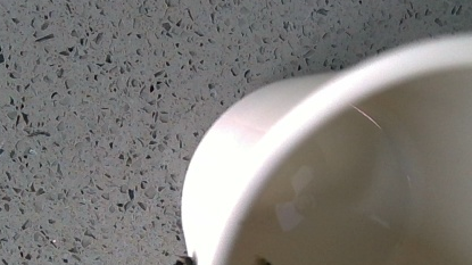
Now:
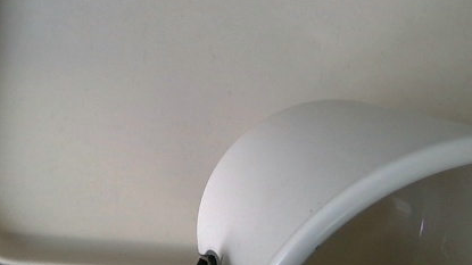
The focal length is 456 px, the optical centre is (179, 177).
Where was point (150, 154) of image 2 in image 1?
out of view
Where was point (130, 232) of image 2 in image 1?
out of view
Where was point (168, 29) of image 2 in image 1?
out of view
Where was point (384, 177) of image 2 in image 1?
moved
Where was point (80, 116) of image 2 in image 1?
out of view
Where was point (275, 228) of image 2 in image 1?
moved
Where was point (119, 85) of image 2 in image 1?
out of view
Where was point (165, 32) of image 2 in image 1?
out of view
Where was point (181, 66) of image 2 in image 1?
out of view
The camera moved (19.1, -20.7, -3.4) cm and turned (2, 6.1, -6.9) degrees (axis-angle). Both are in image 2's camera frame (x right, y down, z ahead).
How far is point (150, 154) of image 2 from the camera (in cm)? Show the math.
Match in image 1: out of view, so can't triangulate
Depth by eye ≈ 19.3 cm
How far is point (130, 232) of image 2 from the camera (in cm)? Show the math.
Match in image 1: out of view, so can't triangulate
Depth by eye ≈ 19.4 cm
